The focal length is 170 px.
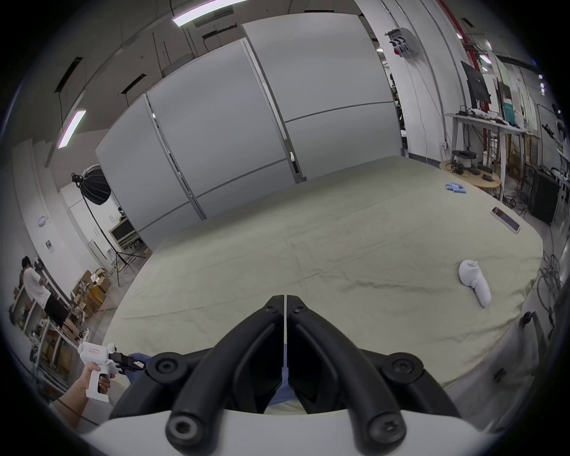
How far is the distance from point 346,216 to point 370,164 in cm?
66.2

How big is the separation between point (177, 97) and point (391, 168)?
1750 millimetres

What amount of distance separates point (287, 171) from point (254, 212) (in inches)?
26.81

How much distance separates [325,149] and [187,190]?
1325mm

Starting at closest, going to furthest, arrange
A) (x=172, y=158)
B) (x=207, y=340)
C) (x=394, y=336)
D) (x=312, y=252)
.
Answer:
1. (x=394, y=336)
2. (x=207, y=340)
3. (x=312, y=252)
4. (x=172, y=158)

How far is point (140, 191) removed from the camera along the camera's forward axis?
51.68 inches

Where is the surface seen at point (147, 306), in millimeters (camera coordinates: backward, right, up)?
(-539, -618, -349)

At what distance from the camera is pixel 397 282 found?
329 millimetres

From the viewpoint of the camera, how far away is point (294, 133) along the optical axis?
49.73 inches

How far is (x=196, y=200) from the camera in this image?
1.465m

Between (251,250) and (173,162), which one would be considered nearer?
(251,250)

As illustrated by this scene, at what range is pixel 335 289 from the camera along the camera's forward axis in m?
0.383

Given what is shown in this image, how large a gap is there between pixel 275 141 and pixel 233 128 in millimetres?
370

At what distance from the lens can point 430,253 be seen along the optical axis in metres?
0.341

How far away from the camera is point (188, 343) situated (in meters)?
0.360

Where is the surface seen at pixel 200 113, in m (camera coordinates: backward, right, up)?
(-1.088, -0.708, 0.964)

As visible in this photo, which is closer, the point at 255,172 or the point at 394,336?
the point at 394,336

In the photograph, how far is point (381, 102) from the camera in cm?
115.0

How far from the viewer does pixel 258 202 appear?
106.1 cm

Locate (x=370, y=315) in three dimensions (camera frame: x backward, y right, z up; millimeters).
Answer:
(-298, 180, -183)

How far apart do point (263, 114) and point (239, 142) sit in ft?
1.002

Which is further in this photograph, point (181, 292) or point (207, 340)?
point (181, 292)

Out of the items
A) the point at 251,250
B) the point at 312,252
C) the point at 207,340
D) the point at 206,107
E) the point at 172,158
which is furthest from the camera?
the point at 172,158
